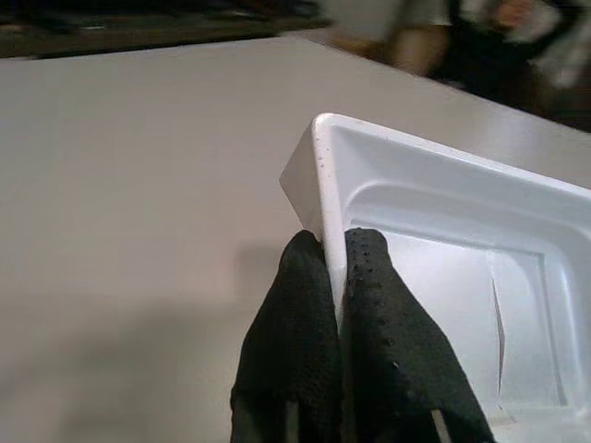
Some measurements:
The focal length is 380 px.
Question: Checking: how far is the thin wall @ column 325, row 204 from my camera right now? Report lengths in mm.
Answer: 86 mm

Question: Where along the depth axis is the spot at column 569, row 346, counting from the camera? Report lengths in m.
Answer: 0.142 m

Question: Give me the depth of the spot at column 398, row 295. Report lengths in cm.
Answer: 6.7 cm

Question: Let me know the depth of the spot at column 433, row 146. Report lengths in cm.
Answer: 10.8 cm

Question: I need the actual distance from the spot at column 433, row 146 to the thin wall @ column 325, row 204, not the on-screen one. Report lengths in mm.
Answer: 43 mm

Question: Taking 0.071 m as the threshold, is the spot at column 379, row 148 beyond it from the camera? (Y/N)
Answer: Y

